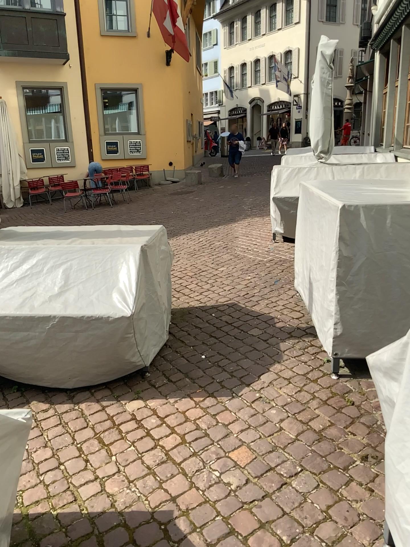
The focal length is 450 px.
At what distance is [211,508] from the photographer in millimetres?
1817

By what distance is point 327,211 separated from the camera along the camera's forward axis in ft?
8.41

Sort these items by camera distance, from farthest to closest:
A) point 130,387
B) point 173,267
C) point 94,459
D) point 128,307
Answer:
point 173,267 → point 130,387 → point 128,307 → point 94,459

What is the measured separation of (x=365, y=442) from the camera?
6.91 ft

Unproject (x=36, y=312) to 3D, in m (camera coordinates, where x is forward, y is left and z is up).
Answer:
(2.59, 0.96, -0.25)

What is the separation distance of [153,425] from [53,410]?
658 mm

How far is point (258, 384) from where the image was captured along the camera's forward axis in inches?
105

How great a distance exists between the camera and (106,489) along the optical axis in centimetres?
199

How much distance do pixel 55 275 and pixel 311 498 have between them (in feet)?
6.01

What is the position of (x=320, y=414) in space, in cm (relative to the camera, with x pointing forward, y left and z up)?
(232, -59, -75)

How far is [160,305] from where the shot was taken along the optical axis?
3119 millimetres

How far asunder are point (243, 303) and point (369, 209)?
1.65 meters

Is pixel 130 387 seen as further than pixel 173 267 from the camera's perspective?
No

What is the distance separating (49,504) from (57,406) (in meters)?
0.78

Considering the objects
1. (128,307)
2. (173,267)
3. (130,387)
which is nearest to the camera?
(128,307)

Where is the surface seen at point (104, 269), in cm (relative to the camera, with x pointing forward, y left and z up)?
(273, 60, -1)

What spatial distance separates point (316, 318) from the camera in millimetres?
2980

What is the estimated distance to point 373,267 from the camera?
2521mm

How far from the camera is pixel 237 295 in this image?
13.3ft

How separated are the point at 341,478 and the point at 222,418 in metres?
0.68

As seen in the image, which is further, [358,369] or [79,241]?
[79,241]

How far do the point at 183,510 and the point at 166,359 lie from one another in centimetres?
134

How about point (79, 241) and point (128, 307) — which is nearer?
point (128, 307)
